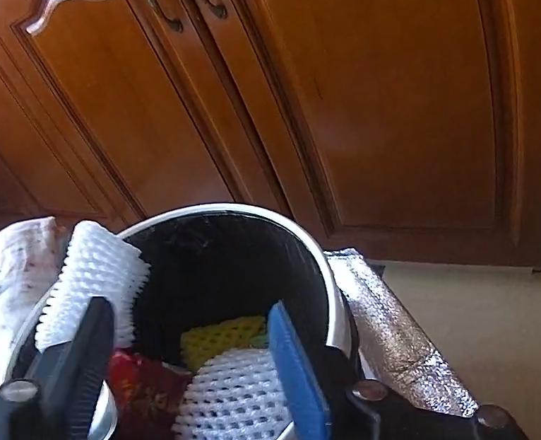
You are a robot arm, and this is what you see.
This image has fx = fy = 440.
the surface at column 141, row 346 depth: 29.7cm
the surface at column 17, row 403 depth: 6.7cm
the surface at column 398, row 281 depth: 74.0cm
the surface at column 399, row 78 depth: 47.5cm
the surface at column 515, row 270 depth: 65.6cm
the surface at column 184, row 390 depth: 20.6cm
